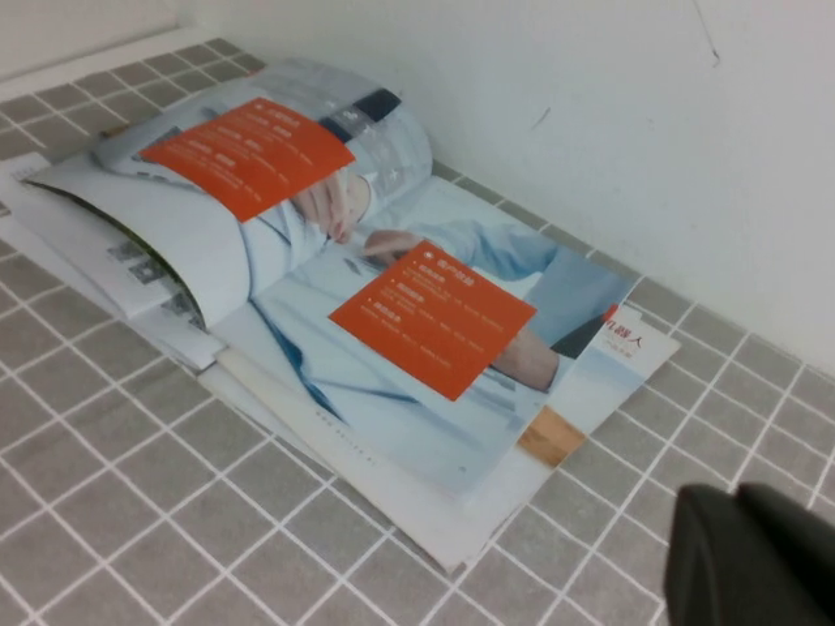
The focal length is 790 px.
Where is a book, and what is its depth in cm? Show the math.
Pixel: (431, 314)
Endpoints: (143, 124), (575, 448)
Size in the image = √((575 − 143)² + (448 − 124)²) = 540 px
Actual size ≈ 40.2 cm
Distance from the camera = focal length × actual size / size in the image = 790 × 40.2 / 540 = 58.8 cm
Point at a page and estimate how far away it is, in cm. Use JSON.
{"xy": [249, 157], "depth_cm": 59.0}
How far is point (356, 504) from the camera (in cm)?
45.2
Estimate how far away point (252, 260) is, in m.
0.55
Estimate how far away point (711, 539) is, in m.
0.10
